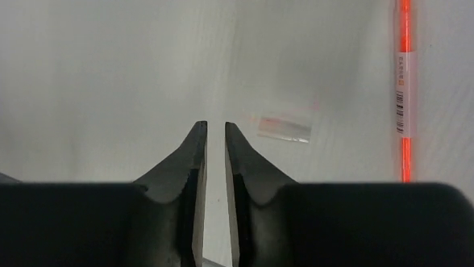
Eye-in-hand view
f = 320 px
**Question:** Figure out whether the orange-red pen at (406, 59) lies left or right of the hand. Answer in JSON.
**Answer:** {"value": "right"}

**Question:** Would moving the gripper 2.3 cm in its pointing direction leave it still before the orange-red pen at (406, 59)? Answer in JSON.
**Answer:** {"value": true}

